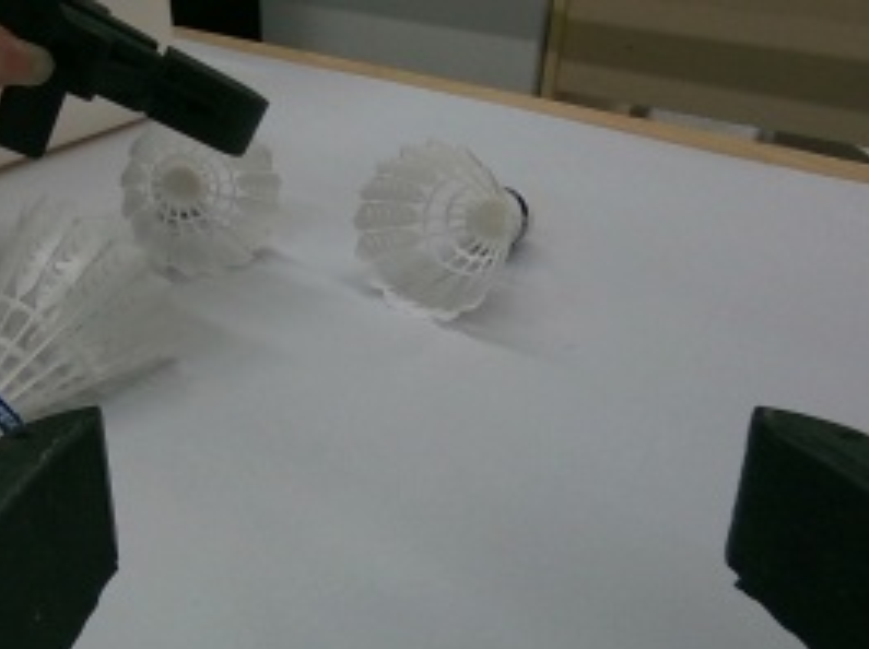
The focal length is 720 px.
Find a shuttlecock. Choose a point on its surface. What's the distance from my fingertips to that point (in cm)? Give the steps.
Where the fingertips would meet: pixel (412, 434), depth ≈ 11.2 cm
Shuttlecock: pixel (441, 221), depth ≈ 25.7 cm
Forward = object depth - fingertip depth = 25.7 - 11.2 = 14.5 cm
Right of the fingertips ≈ 2.2 cm
Down from the fingertips ≈ -6.8 cm
Total distance = sqrt(forward^2 + right^2 + down^2) = sqrt(14.5^2 + 2.2^2 + (-6.8)^2) = 16.2 cm
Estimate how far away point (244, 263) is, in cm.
30.0
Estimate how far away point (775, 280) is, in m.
0.285
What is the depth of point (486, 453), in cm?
20.9
